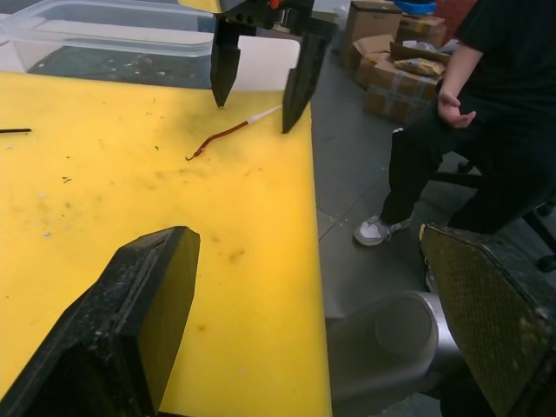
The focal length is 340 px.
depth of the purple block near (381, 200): Not in this picture.
seated person pixel: (486, 112)
the spot at pixel (512, 56) depth estimate: 0.859 metres.
